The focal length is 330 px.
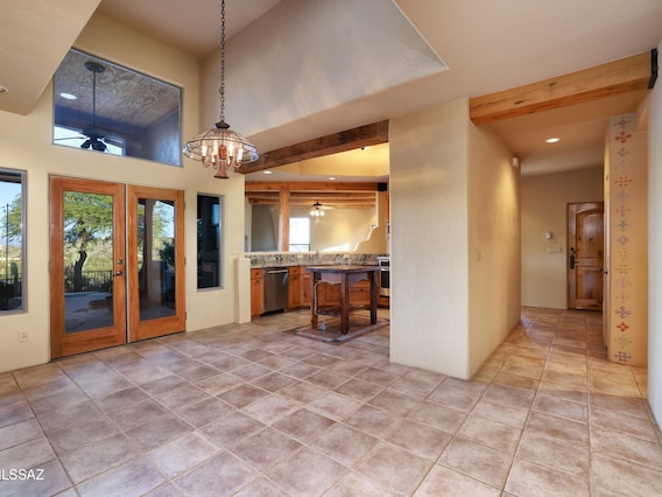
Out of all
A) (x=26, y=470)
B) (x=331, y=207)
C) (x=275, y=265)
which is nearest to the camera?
(x=26, y=470)

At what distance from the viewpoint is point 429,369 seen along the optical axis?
11.1 ft

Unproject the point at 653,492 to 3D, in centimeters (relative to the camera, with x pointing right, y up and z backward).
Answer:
(163, -124, -176)

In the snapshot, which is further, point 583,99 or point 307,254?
point 307,254

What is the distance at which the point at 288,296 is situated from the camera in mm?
6333

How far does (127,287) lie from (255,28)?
145 inches

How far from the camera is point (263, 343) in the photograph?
14.1 ft

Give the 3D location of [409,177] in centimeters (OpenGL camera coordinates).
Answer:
(81, 73, -349)

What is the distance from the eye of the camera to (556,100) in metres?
2.81

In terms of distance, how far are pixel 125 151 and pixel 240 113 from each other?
5.15 ft

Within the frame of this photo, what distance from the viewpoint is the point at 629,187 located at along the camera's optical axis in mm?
3673

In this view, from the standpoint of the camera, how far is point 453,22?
2086 mm

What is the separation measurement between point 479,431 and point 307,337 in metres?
2.64

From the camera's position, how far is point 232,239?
17.9 ft

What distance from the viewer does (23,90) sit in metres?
2.85

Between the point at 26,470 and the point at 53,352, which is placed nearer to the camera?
the point at 26,470

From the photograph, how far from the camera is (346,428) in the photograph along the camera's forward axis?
230cm

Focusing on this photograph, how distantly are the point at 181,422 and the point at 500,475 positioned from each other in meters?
2.06

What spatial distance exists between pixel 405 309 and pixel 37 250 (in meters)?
4.03

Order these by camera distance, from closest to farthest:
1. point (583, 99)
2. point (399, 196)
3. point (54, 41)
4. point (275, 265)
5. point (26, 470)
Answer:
point (26, 470), point (54, 41), point (583, 99), point (399, 196), point (275, 265)

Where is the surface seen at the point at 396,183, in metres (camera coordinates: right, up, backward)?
(0.70, 0.69, -3.57)

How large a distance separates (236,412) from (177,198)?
331cm
